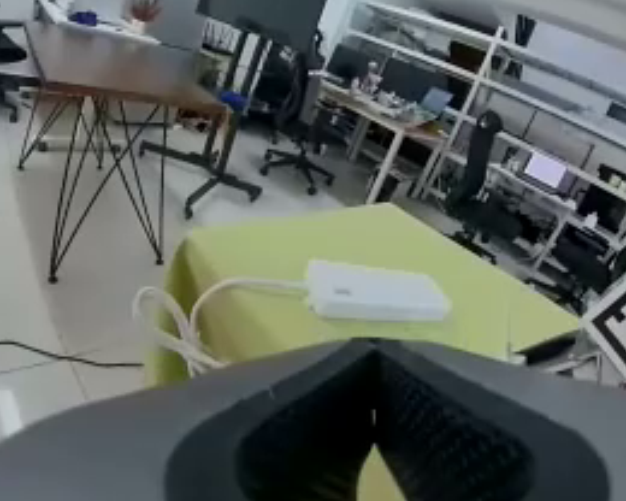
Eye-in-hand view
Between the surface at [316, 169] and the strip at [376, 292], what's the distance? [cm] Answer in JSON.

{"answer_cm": 261}

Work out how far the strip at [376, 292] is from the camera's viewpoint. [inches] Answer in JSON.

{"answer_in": 20}

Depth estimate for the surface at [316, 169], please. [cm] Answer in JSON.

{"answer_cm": 301}

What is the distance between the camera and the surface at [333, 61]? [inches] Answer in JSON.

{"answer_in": 151}

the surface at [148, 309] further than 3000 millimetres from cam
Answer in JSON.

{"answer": false}

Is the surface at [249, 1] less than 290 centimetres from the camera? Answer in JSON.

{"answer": true}

